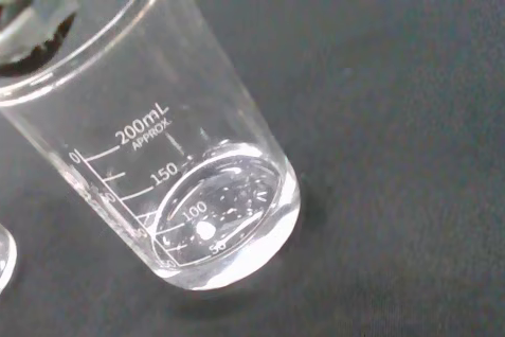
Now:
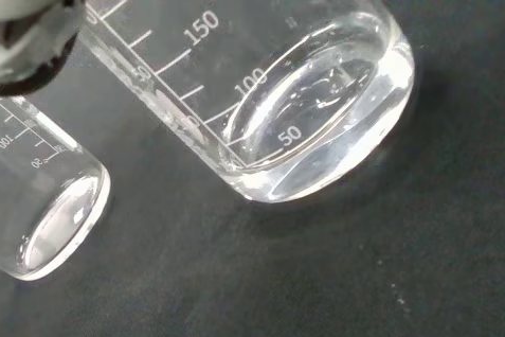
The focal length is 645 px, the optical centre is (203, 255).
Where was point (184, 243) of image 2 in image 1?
[110, 316]
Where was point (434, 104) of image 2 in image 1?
[316, 226]
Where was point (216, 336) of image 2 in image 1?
out of view
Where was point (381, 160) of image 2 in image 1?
[279, 266]
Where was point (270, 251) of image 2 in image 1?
[195, 332]
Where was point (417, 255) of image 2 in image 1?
out of view
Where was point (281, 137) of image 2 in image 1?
[209, 247]
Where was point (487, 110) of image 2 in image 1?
[355, 239]
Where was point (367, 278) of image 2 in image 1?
out of view
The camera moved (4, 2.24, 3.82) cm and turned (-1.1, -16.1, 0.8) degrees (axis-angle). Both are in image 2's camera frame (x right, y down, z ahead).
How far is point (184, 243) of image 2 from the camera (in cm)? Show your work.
Match in image 1: (110, 316)
Lens distortion: small
Without the rotation = (110, 316) rotated by (1.1, 16.1, -0.8) degrees = (293, 303)
Disparity in x = 293 - 184 = 109 px
Pixels from centre = 293 - 203 = 90 px
Depth = (focal length * move right - pixels from centre * move ahead) / disparity = (645 * 4 - 90 * 3.82) / 109 = (2580 - 343.8) / 109 = 2236.2 / 109 = 20.5 cm
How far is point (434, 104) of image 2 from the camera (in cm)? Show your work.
Match in image 1: (316, 226)
Lens distortion: small
Without the rotation = (316, 226) rotated by (1.1, 16.1, -0.8) degrees = (518, 207)
Disparity in y = 207 - 104 = 103 px
Pixels from centre = 207 - 255 = -48 px
Depth = (focal length * move down - pixels from centre * move ahead) / disparity = (645 * 2.24 - (-48) * 3.82) / 103 = (1444.8 - (-183.36)) / 103 = 1628.16 / 103 = 15.8 cm
